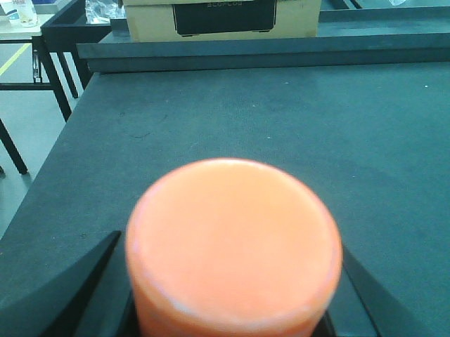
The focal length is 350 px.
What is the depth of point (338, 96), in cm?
78.2
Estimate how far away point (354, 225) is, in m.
0.516
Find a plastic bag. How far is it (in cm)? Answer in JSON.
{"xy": [100, 10], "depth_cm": 131.6}
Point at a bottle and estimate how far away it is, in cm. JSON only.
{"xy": [30, 22], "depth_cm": 127.9}
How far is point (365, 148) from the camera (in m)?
0.646
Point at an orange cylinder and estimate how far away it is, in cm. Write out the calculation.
Position in the image: (235, 249)
Edges: (126, 247), (341, 247)
Size in pixels = 341 − 126 = 215 px
Real size ≈ 4.8 cm
Distance = focal length × real size / size in pixels = 350 × 4.8 / 215 = 7.8 cm
